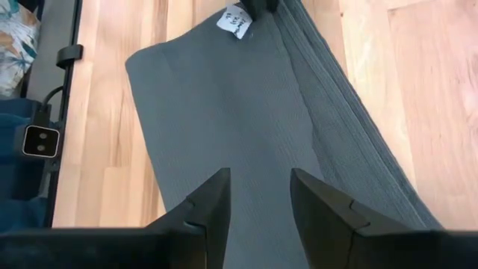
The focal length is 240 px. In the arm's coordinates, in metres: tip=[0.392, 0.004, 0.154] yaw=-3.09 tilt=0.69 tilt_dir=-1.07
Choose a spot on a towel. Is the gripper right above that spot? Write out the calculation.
Towel: at (246, 128)
Going straight down, the gripper lands at: (301, 189)
Error right in the picture: about -0.057 m
Error up in the picture: about 0.071 m
Picture right, in the arm's axes = (cos(yaw), sin(yaw)) = (cos(-3.09), sin(-3.09)) = (-0.999, -0.052)
Picture up, in the arm's axes = (-sin(yaw), cos(yaw)) = (0.052, -0.999)
Move = error right * picture right + error up * picture up = -0.057 * (-0.999, -0.052) + 0.071 * (0.052, -0.999) = (0.061, -0.068) m
Target = tip + move = (0.392, 0.004) + (0.061, -0.068) = (0.453, -0.064) m
Length of the move = sqrt(0.061^2 + (-0.068)^2) = 0.091 m
Lined up (within 0.02 m)? 0.091 >= 0.02, so no
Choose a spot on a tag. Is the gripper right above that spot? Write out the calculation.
Tag: at (235, 21)
Going straight down, the gripper lands at: (301, 189)
Error right in the picture: about -0.065 m
Error up in the picture: about 0.207 m
Picture right, in the arm's axes = (cos(yaw), sin(yaw)) = (cos(-3.09), sin(-3.09)) = (-0.999, -0.052)
Picture up, in the arm's axes = (-sin(yaw), cos(yaw)) = (0.052, -0.999)
Move = error right * picture right + error up * picture up = -0.065 * (-0.999, -0.052) + 0.207 * (0.052, -0.999) = (0.076, -0.203) m
Target = tip + move = (0.392, 0.004) + (0.076, -0.203) = (0.468, -0.199) m
Length of the move = sqrt(0.076^2 + (-0.203)^2) = 0.217 m
Lined up (within 0.02 m)? 0.217 >= 0.02, so no
